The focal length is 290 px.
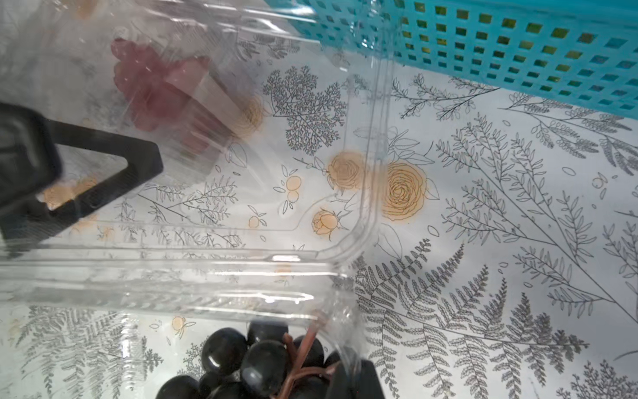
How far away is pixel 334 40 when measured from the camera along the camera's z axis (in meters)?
0.233

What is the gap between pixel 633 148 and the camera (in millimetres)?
160

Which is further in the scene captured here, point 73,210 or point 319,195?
point 319,195

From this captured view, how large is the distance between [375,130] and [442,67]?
6.0 centimetres

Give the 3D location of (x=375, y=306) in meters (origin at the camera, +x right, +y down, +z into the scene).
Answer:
(0.039, 0.068, 0.191)

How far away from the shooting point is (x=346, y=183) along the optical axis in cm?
21.8

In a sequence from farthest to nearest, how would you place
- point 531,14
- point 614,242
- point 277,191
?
1. point 277,191
2. point 614,242
3. point 531,14

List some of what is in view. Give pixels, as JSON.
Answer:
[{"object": "clear lid", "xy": [200, 201]}]

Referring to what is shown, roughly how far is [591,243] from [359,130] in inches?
6.47

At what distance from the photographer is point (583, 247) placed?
157 mm

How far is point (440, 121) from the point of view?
0.204 m

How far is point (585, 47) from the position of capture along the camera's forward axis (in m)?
0.122

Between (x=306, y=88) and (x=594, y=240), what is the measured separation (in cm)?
22.4

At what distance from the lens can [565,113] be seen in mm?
177

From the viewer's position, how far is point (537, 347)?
0.507ft

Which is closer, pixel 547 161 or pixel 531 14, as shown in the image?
pixel 531 14

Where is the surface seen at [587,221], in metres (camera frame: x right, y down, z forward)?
(0.164, 0.012, 0.160)

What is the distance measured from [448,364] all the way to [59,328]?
12.78 inches
